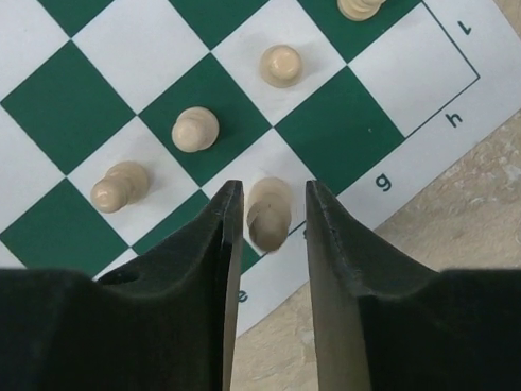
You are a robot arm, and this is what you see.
Euclidean distance, fingertips → the board near (50, 11) (inches)?
4.2
